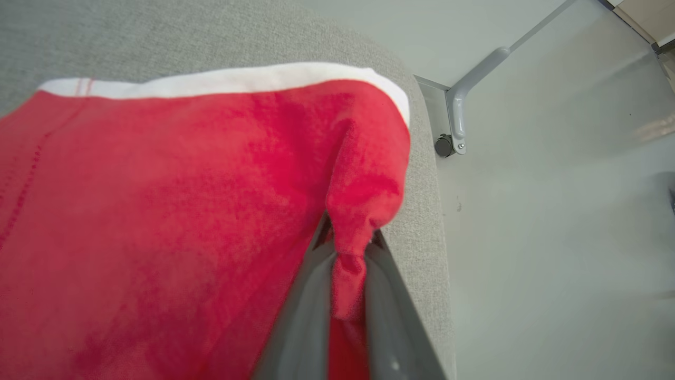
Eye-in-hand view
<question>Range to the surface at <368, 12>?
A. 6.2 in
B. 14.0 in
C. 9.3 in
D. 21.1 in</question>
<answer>D</answer>
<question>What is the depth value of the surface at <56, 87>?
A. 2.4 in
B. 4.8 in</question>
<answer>B</answer>
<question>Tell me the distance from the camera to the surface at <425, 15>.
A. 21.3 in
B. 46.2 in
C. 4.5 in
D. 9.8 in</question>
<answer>A</answer>
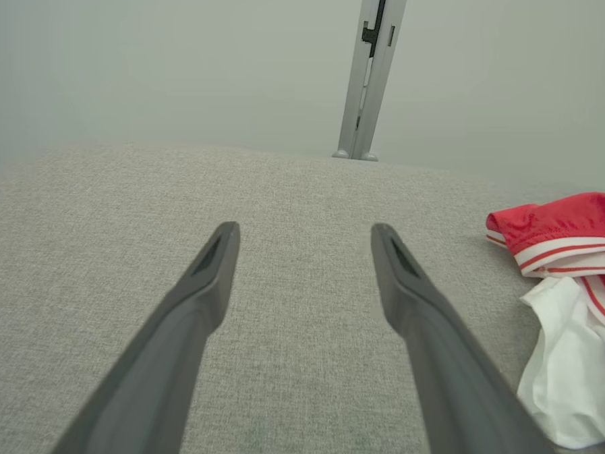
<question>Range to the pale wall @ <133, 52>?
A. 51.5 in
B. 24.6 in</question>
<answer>B</answer>
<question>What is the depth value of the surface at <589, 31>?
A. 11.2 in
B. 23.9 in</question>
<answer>B</answer>
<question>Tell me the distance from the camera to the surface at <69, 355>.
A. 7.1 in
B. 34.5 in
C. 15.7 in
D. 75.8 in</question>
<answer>A</answer>
